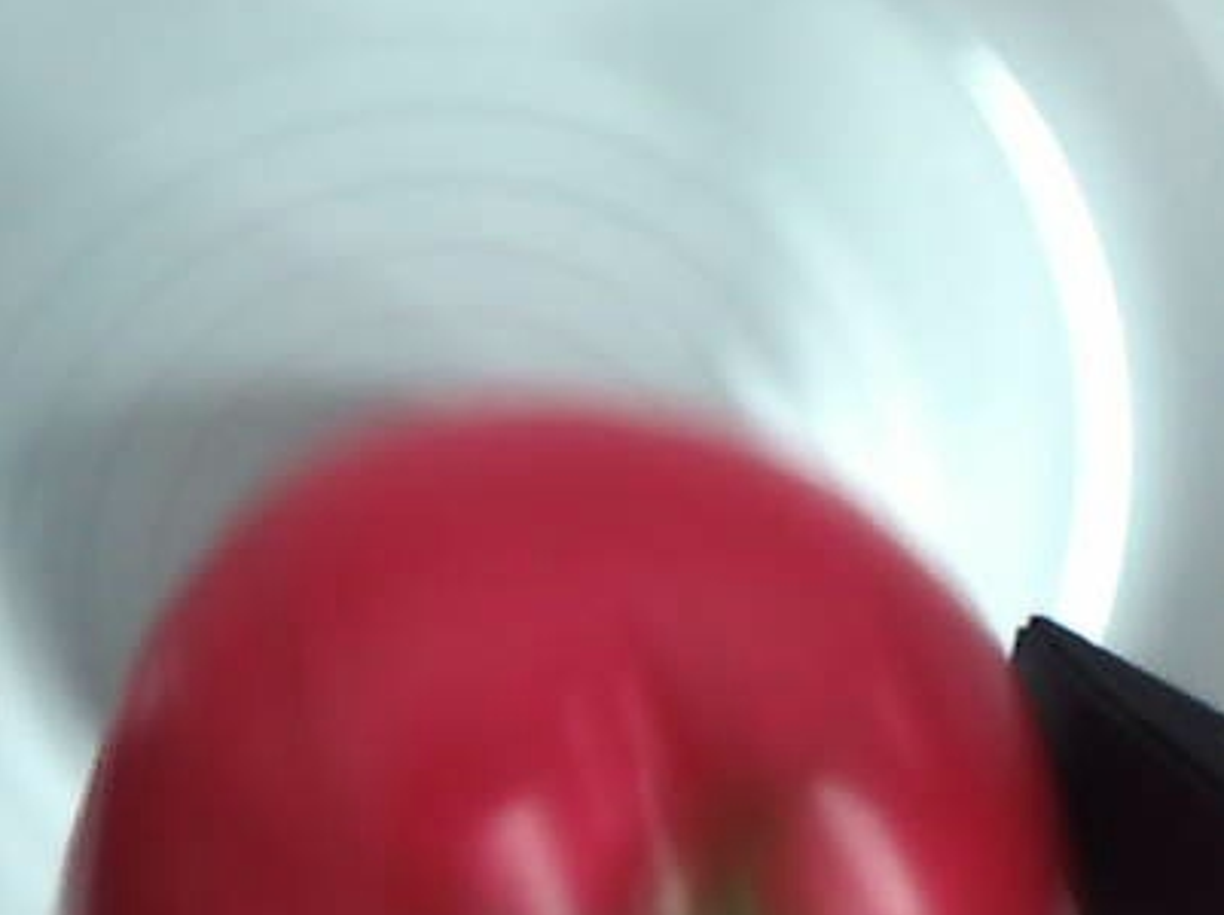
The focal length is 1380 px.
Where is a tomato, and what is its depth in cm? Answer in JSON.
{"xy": [575, 757], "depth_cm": 10.3}
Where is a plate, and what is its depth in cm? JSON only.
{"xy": [425, 56], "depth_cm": 13.4}
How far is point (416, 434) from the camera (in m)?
0.128
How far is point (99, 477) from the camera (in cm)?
14.2
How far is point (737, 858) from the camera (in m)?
0.102
